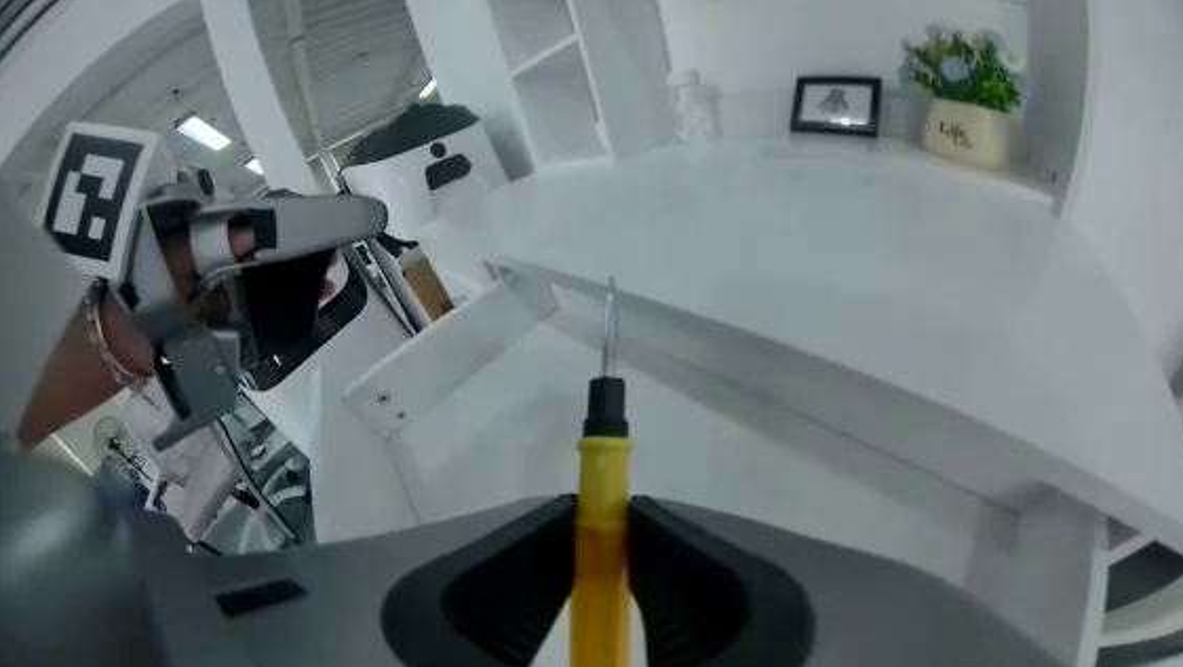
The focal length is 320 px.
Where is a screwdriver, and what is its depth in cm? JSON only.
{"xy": [599, 583], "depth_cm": 9.3}
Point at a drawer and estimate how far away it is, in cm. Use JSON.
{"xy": [452, 349], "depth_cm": 35.0}
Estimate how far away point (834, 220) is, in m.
0.21
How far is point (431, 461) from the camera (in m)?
0.29
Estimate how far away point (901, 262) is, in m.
0.15
